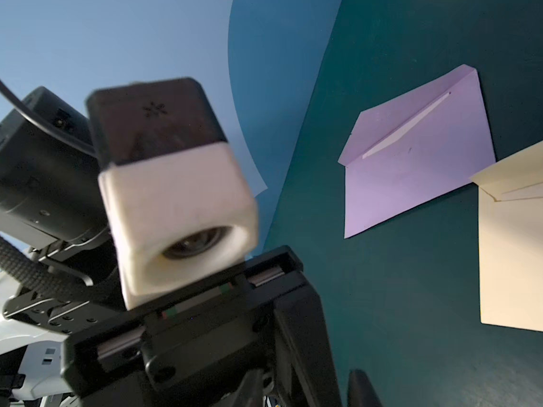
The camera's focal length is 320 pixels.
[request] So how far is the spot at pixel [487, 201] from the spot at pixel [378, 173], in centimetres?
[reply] Around 15.9 centimetres
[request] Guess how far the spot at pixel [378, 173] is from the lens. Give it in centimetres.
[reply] Around 41.4 centimetres
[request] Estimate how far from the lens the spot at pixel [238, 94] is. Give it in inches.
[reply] Around 26.0 inches
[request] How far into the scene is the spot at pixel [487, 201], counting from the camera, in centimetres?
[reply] Around 26.7 centimetres
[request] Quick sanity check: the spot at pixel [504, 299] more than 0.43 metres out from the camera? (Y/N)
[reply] N
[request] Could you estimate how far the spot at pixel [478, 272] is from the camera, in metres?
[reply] Around 0.261 metres
